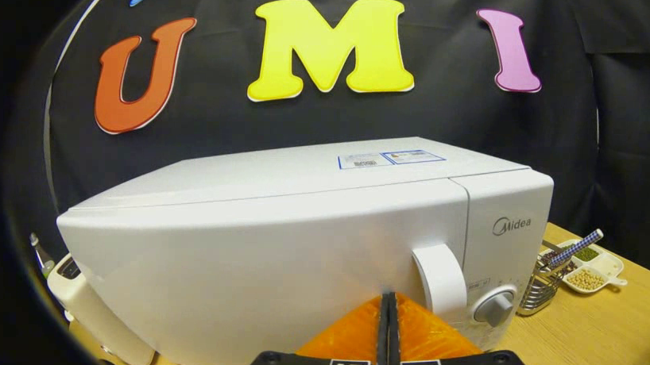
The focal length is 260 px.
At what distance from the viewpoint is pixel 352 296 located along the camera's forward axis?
128mm

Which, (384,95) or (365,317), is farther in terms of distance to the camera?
(384,95)

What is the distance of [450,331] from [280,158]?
23.3 centimetres

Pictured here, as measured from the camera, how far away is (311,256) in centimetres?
12.0

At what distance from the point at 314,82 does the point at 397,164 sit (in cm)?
36.3

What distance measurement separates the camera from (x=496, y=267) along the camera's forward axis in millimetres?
126

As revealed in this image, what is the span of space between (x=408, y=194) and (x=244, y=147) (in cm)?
41.4

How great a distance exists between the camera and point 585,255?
260mm

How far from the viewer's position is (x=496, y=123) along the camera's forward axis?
0.475m

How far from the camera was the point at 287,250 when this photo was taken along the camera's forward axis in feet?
0.390

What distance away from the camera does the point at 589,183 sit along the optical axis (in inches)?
20.08

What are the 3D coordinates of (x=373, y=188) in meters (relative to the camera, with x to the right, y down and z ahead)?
(0.025, 0.004, 0.130)

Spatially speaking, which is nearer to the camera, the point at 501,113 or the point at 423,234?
the point at 423,234

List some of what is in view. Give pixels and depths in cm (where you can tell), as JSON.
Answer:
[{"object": "wooden table", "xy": [604, 337]}, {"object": "white appliance", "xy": [87, 305]}, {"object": "white microwave", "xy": [270, 242], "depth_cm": 11.8}, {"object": "patterned stick", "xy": [571, 251], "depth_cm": 18.6}]

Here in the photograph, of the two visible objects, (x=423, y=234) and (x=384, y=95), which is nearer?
(x=423, y=234)

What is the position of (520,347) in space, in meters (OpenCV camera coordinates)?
(0.211, 0.232, 0.172)

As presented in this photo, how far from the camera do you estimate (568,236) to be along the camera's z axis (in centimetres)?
34.4

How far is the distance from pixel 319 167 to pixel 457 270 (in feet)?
0.433
